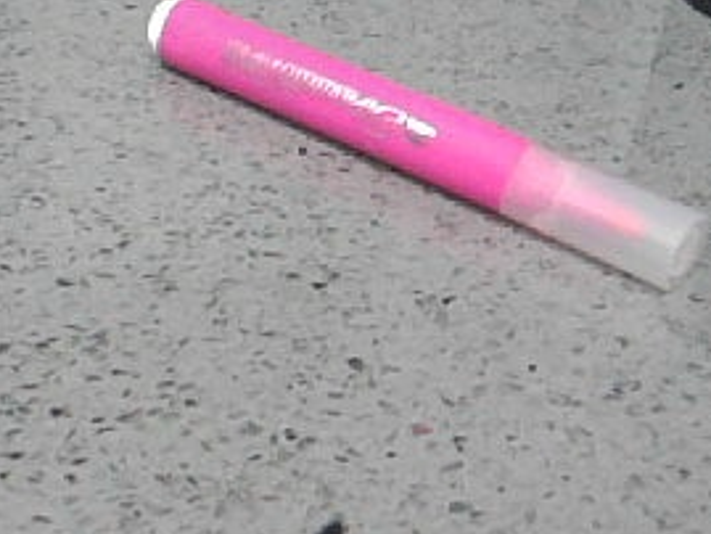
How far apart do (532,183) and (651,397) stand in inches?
2.06

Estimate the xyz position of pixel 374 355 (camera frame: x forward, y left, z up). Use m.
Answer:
(0.218, -0.003, -0.015)

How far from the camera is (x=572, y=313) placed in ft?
0.767

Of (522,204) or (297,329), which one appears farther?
(522,204)

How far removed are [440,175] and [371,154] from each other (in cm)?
1.8

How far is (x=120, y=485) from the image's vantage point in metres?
0.187

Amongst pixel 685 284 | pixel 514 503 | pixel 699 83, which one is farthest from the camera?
pixel 699 83

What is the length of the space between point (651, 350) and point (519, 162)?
4.7 centimetres

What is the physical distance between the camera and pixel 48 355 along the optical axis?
0.210 m

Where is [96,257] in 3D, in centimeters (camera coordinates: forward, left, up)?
(23.5, 4.7, 0.2)

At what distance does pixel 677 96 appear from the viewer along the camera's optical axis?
30.9 cm

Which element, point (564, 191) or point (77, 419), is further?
point (564, 191)

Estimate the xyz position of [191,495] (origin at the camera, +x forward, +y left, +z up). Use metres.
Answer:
(0.187, 0.024, -0.033)

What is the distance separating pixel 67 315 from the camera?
8.65 inches

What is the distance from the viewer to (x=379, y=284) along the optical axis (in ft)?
0.773

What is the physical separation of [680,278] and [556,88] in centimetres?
7.7

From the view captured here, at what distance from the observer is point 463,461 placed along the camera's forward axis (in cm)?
19.8

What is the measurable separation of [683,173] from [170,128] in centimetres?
10.9

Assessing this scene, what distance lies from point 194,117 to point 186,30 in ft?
0.071

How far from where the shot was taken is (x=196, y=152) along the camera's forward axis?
0.888 feet

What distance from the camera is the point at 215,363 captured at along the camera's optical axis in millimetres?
213

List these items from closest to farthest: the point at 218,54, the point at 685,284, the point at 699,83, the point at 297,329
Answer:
the point at 297,329 < the point at 685,284 < the point at 218,54 < the point at 699,83

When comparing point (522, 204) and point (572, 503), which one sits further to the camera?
point (522, 204)
